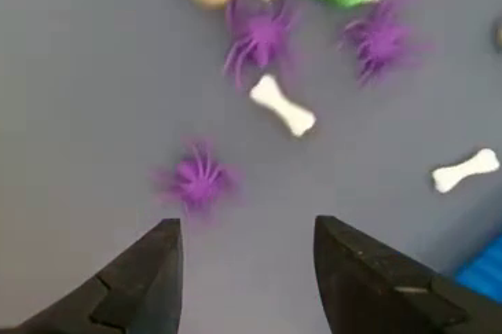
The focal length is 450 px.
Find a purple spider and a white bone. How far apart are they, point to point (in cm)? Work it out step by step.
Purple spider: at (377, 36), depth ≈ 15.3 cm
White bone: at (267, 95), depth ≈ 15.2 cm
Offset in the image plane ≈ 4.3 cm
Depth offset = 15.3 - 15.2 = 0.1 cm
Distance = sqrt(offset in the image plane^2 + depth offset^2) = sqrt(4.3^2 + 0.1^2) = 4.3 cm
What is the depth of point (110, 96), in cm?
14.8
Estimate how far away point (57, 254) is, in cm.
16.0
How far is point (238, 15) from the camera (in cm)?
14.6
